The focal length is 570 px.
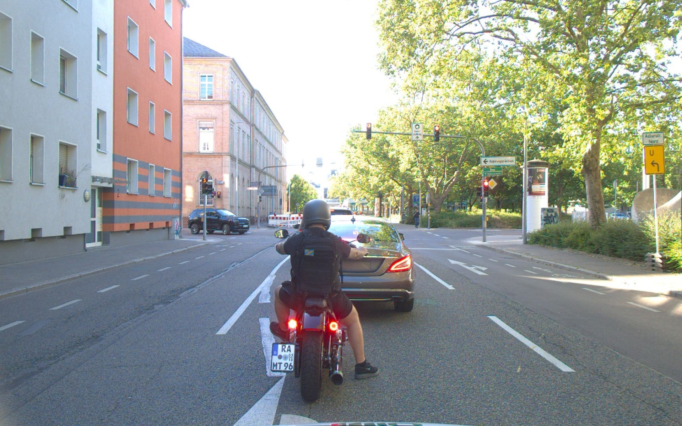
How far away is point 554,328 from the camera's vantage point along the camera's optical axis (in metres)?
7.76

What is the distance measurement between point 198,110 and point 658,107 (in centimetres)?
3721

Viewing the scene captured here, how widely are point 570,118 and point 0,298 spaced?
57.5 feet

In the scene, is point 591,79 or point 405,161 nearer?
point 591,79

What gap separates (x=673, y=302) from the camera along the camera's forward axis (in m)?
10.4

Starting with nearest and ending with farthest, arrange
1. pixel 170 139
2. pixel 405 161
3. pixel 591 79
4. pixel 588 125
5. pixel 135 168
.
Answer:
pixel 591 79, pixel 588 125, pixel 135 168, pixel 170 139, pixel 405 161

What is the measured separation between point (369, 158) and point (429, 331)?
69.6m

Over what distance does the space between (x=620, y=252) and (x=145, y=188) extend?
19084mm

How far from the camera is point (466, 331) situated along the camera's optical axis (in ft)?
24.4

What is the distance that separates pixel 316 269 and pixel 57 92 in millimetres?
15626

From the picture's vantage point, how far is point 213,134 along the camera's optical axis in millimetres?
48529

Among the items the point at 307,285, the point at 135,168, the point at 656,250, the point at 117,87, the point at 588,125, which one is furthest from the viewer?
the point at 135,168

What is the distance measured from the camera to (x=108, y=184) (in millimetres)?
21336

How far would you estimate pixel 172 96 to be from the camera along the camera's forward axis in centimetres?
2957

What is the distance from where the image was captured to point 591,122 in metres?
20.3

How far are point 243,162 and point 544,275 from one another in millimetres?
42955

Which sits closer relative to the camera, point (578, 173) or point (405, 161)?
point (578, 173)

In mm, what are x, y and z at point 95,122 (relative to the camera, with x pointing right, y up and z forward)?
(-8845, 2911, 20168)

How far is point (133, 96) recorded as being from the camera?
24.4 metres

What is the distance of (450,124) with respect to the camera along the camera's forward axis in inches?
1929

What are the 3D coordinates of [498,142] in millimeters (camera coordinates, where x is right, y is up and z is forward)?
(13081, 5472, 49390)

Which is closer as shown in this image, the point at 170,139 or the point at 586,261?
the point at 586,261

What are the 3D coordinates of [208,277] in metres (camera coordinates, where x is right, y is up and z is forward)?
(-3.28, -1.55, 13.65)
